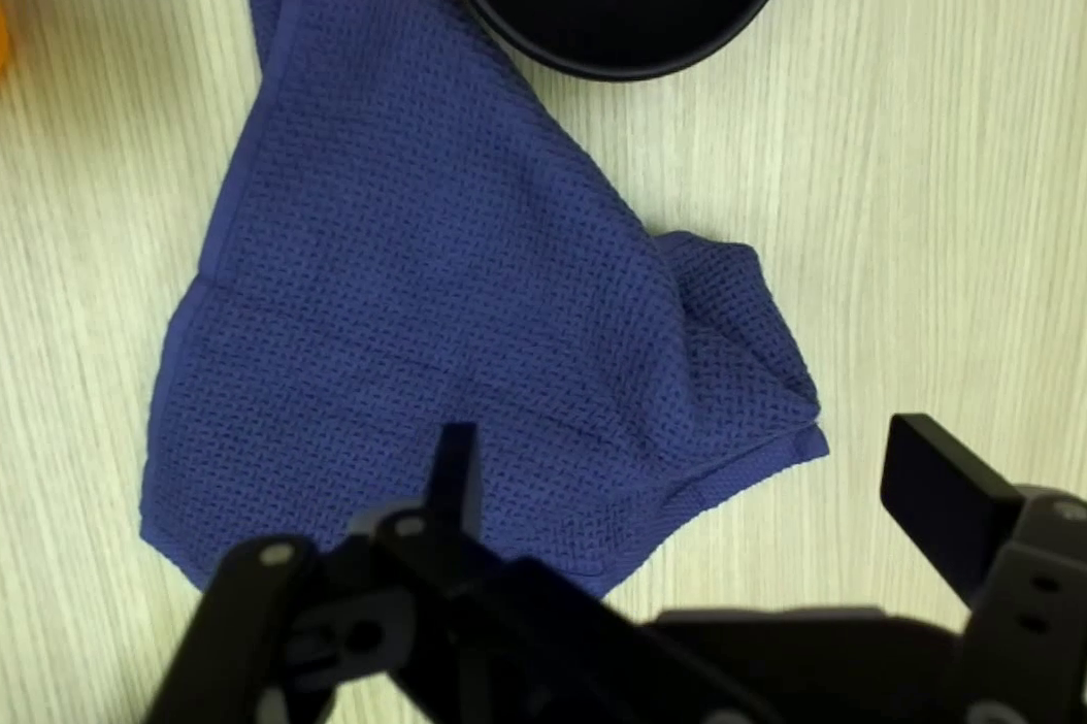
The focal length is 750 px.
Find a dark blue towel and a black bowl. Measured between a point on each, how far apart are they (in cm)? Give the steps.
Dark blue towel: at (435, 285), depth ≈ 28.1 cm
Black bowl: at (604, 39), depth ≈ 26.6 cm
Offset in the image plane ≈ 10.5 cm
Depth offset = 28.1 − 26.6 = 1.5 cm
Straight-line distance = √(offset in the image plane² + depth offset²) = √(10.5² + 1.5²) = 10.6 cm
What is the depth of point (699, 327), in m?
0.276
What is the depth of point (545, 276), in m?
0.273
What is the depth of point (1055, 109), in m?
0.334
